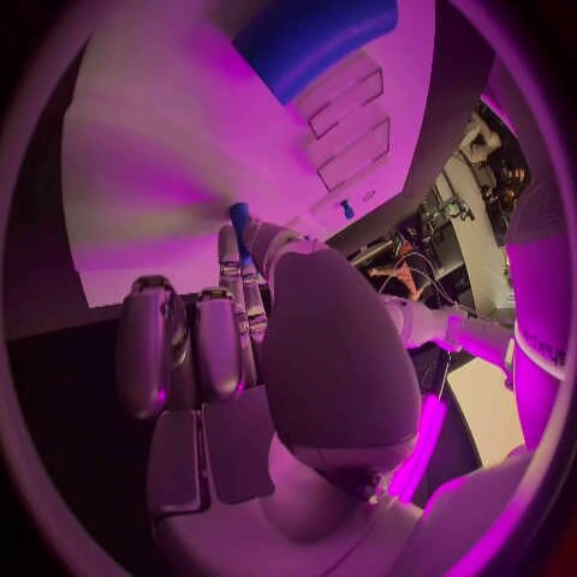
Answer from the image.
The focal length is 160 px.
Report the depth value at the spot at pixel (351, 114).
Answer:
78 millimeters
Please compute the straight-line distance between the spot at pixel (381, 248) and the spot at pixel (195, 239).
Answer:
1778 millimeters
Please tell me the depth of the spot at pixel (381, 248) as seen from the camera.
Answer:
1498 millimeters
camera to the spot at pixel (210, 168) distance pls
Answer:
92 millimeters
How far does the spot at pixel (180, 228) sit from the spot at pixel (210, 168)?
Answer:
58 millimeters
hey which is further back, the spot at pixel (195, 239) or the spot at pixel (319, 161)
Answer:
the spot at pixel (195, 239)
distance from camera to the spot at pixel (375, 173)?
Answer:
168 millimeters
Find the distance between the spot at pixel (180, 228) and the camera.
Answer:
124 millimeters
